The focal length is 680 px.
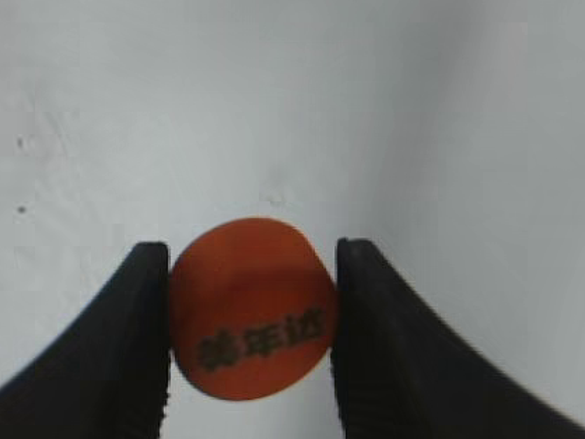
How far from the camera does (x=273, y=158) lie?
31.1cm

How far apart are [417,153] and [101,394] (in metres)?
0.259

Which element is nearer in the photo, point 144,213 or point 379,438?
point 379,438

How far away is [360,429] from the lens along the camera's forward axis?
4.03 inches

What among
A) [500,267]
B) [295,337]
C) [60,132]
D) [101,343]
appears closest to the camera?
[101,343]

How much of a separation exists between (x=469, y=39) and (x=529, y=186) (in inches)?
2.93

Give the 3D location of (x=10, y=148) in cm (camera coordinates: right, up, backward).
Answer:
(-12.5, 3.1, -29.8)

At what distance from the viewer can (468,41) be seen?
1.010ft

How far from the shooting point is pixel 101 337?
0.087m

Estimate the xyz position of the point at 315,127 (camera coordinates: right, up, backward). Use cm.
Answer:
(1.1, 4.2, -31.0)

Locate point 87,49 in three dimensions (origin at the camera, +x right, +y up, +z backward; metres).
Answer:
(-0.089, 0.074, -0.291)

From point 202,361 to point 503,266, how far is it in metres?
0.250

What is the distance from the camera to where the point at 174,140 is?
0.999 feet

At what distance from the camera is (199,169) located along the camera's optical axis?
0.309 meters

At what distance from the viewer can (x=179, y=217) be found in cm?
31.3

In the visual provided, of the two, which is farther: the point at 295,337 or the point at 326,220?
the point at 326,220

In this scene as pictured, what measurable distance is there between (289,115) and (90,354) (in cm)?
23.3

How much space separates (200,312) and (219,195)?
205mm

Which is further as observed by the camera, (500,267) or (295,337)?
(500,267)

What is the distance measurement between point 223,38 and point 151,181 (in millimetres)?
72

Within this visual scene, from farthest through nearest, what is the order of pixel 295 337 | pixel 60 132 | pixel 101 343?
pixel 60 132 → pixel 295 337 → pixel 101 343

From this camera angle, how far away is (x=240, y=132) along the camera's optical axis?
0.307 metres

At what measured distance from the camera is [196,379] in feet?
0.373
